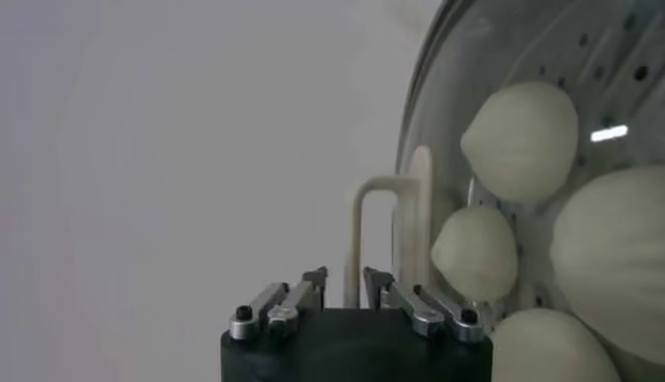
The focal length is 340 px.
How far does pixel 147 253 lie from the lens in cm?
51.4

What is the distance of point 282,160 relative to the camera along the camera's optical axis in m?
0.53

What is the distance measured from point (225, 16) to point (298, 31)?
0.12m

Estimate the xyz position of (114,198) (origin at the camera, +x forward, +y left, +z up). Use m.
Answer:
(0.519, 0.336, -0.010)

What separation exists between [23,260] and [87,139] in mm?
206

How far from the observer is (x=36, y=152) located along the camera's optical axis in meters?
0.52

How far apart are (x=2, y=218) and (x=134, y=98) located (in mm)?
273

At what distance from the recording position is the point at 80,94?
20.43 inches

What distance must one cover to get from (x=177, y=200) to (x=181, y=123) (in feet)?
0.39

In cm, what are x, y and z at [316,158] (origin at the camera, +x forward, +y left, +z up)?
(52.8, 2.7, 5.3)

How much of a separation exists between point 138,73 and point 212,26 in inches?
5.29

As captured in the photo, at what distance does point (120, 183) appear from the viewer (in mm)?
519

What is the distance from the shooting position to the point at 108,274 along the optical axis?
0.51 metres

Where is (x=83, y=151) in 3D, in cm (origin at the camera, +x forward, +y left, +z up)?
(51.8, 38.3, 6.3)

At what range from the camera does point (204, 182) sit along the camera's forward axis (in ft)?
1.72

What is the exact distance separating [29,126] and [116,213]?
7.43 inches

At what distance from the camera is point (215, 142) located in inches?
20.80

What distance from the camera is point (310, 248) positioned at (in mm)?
516
